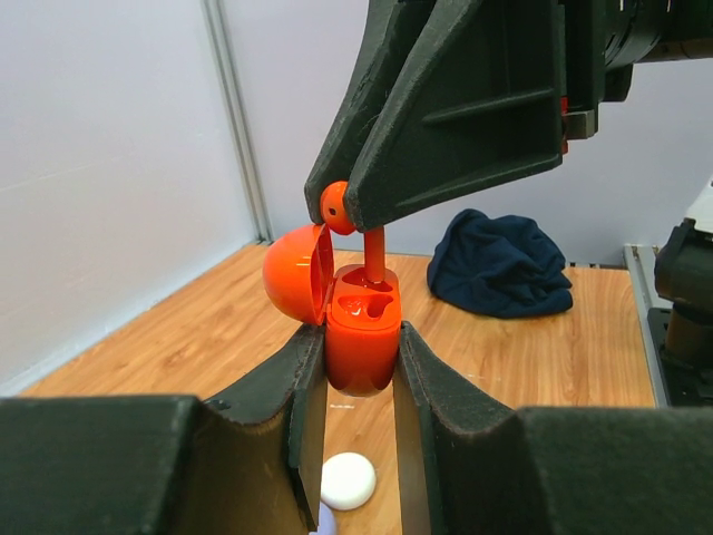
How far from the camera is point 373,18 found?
14.9 cm

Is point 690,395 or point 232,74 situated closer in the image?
point 690,395

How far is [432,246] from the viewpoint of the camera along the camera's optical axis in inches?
34.07

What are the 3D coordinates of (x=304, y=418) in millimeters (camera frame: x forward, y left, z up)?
(83, 11, -28)

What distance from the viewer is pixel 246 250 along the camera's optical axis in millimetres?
905

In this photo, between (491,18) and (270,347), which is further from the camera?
(270,347)

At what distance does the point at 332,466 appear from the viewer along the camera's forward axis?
0.369 m

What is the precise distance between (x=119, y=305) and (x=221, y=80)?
1.560 feet

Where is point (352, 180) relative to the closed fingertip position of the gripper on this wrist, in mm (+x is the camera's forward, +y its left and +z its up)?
(-30, 2, 44)

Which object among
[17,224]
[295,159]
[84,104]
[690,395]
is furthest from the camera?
[295,159]

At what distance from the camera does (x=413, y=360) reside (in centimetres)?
10.3

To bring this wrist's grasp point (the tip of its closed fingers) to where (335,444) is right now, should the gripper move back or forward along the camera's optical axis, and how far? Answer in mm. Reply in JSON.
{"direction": "forward", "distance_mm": 268}

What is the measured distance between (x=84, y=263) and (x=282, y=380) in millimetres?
685

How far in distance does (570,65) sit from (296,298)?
12.3 cm

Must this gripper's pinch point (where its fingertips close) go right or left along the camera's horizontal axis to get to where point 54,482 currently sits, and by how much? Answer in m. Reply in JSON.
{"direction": "left", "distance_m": 0.021}

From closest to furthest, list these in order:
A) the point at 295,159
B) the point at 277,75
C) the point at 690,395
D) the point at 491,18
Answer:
the point at 491,18, the point at 690,395, the point at 277,75, the point at 295,159

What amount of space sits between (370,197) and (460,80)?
1.86 inches

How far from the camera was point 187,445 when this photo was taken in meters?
0.038

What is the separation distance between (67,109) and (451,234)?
57.3 centimetres

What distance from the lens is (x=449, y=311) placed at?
23.78 inches

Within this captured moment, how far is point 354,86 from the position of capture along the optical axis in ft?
0.455

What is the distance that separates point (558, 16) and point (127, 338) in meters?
0.676

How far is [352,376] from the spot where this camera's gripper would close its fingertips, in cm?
3.5

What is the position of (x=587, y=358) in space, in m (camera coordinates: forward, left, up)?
(0.483, -0.251, -0.097)

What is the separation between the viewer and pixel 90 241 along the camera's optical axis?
0.650 meters

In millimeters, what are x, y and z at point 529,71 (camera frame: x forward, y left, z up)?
(138, -53, 64)

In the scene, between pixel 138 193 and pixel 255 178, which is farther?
pixel 255 178
